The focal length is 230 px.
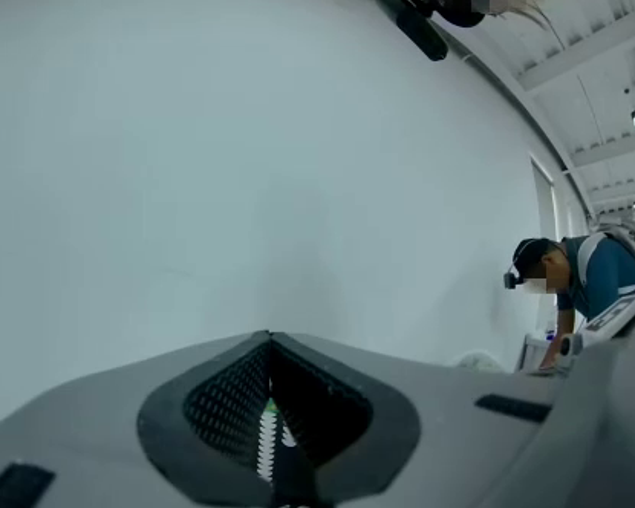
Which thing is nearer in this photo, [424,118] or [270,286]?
[270,286]

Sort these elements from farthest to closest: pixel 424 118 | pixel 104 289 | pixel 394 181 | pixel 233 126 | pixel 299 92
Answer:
pixel 424 118 > pixel 394 181 > pixel 299 92 > pixel 233 126 > pixel 104 289

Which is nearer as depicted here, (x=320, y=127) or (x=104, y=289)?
(x=104, y=289)

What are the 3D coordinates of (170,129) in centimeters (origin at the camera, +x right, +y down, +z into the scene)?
(-41.0, -35.1, 50.7)

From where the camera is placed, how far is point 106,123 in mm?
418

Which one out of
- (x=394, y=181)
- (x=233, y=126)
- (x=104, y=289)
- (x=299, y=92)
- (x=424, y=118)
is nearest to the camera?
(x=104, y=289)

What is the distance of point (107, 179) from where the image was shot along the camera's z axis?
1.427ft

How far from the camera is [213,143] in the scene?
562 millimetres

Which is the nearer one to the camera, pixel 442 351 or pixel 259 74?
pixel 259 74

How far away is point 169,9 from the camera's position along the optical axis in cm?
46.2

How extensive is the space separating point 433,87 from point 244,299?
136.8 cm

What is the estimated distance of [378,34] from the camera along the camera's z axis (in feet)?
2.932

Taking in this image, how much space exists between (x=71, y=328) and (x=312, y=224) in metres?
0.747

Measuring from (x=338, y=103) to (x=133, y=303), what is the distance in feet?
3.050

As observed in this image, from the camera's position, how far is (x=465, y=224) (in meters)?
1.021

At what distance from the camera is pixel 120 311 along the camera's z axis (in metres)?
0.459

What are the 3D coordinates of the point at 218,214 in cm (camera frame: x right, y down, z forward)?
(-26.4, -10.1, 57.1)

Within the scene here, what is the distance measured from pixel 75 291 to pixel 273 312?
542mm

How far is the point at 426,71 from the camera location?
1.017m

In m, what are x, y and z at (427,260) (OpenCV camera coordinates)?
(0.425, 0.034, 0.890)

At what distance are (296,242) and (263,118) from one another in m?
0.404

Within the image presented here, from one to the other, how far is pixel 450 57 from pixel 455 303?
155.0cm

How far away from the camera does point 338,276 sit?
721 millimetres
